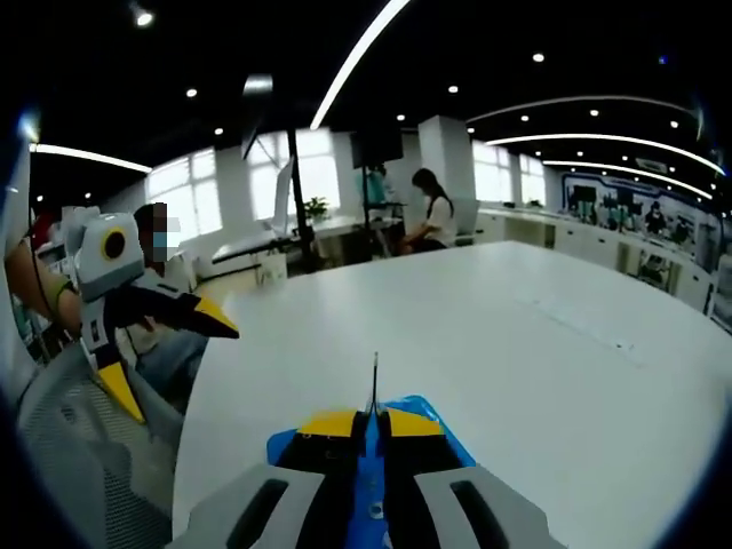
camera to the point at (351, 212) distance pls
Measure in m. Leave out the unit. 4.137
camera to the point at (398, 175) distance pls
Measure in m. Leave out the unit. 4.092
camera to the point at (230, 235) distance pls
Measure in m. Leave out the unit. 3.558
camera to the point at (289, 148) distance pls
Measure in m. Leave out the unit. 0.729
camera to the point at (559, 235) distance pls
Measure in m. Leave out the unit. 1.884
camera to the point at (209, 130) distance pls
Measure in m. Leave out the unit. 2.669
